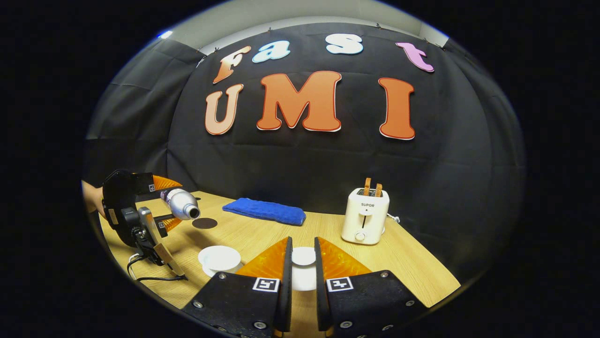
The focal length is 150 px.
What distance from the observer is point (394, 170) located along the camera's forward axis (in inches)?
19.67

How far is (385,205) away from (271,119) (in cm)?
56.1

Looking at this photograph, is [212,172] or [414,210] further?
[212,172]

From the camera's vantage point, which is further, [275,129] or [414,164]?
[275,129]

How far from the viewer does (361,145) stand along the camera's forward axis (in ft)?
1.704

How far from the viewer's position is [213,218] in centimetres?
48.6

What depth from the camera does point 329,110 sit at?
520 mm

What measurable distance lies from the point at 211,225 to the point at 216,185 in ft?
1.241

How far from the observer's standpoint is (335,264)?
93 mm

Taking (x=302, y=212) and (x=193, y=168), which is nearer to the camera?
(x=302, y=212)

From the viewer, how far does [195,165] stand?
2.521 feet

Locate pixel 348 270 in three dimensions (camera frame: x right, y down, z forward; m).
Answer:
(0.033, 0.079, 0.082)

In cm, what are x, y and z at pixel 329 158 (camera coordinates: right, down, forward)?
(10.8, -6.2, 56.7)

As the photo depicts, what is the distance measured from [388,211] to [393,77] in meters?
0.650

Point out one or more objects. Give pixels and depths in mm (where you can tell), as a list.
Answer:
- teacup (219, 258): 189 mm
- lid (303, 256)

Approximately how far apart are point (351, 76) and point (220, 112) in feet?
2.219

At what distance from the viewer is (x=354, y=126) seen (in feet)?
1.670

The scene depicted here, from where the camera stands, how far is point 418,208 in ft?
1.593
